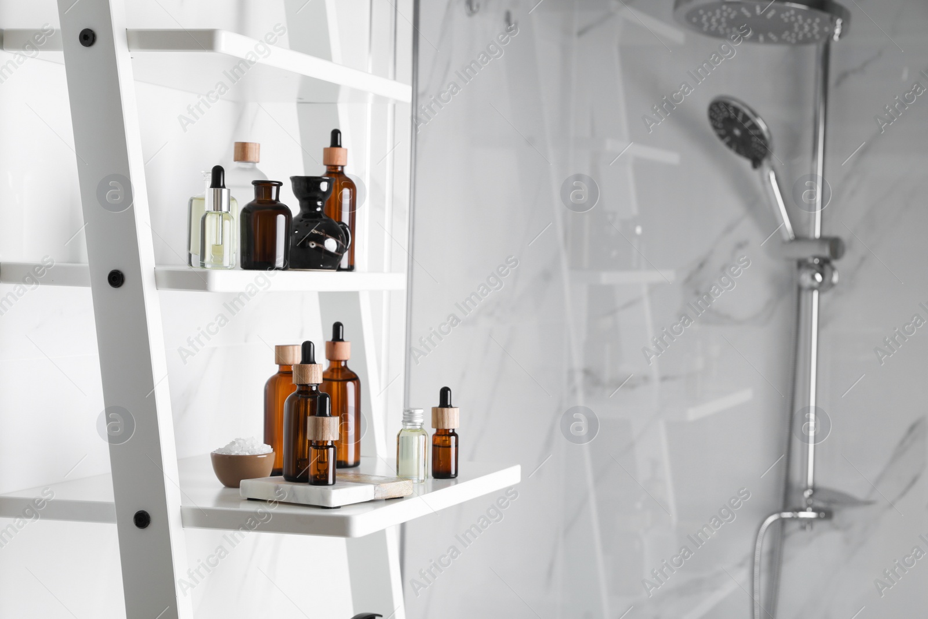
If you measured straight from the amber glass bottle located at <343, 398> to the white marble tray located at <327, 493> with a ruler, what would you get? Measure in metres.
0.20
If you measured straight from pixel <162, 521> to the white shelf board located at <276, 279> with a ruler, what would you get? Measure in metres.
0.26
If you measured straight from the ceramic bowl located at <241, 468> to pixel <790, 109> with a ruler, what would you get? Measure in metres.
0.89
If you measured straight from pixel <701, 499> to pixel <644, 96> with a ruler, what would you get? Measure in metres.
0.56
Find the depth of the white shelf board located at <276, 279>. Measure in metres.
1.40
